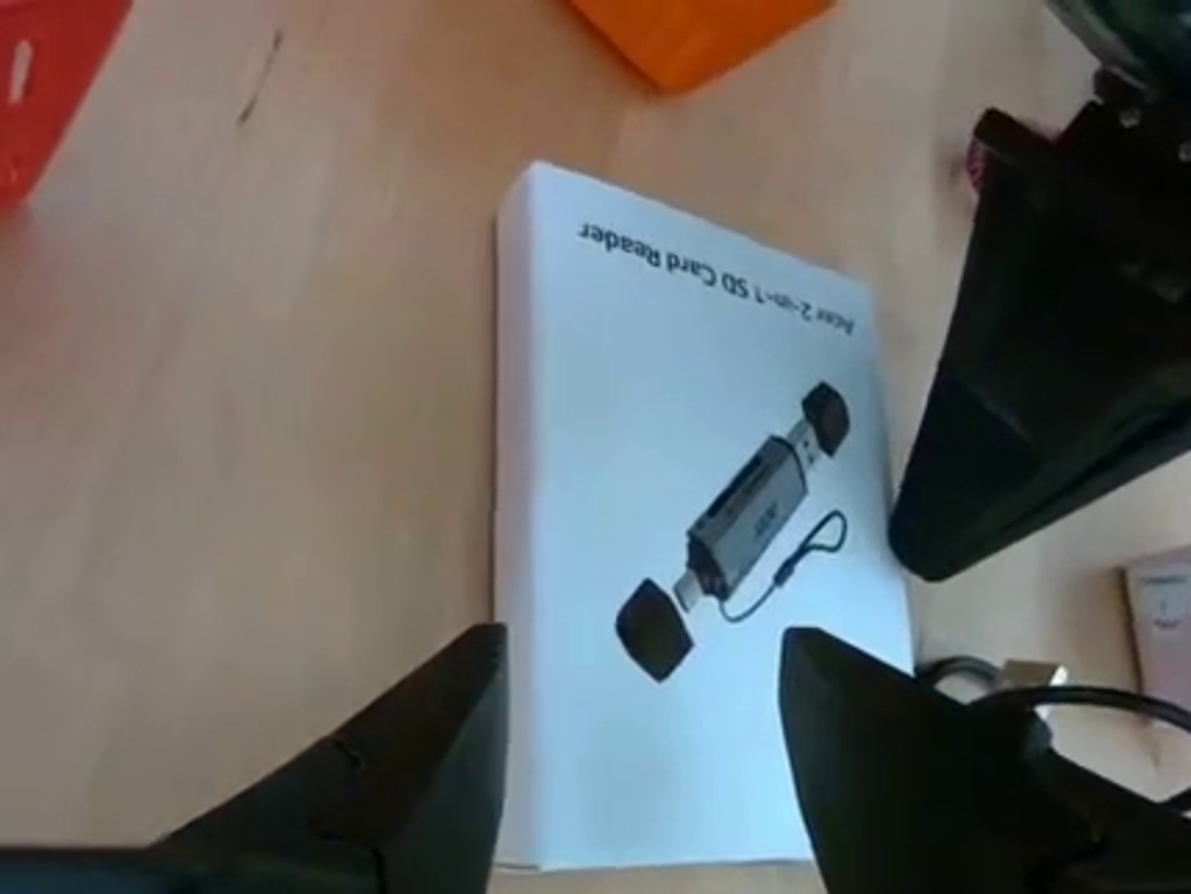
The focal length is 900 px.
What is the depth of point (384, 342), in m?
0.148
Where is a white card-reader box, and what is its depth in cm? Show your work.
Position in the image: (695, 515)
Endpoints: (695, 217), (708, 864)
Size in pixels = √((708 − 695)² + (864 − 217)²) = 647 px
Real size ≈ 11.8 cm
Distance from the camera = focal length × real size ÷ size in pixels = 900 × 11.8 ÷ 647 = 16.4 cm
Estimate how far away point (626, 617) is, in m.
0.144
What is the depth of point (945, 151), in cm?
25.7
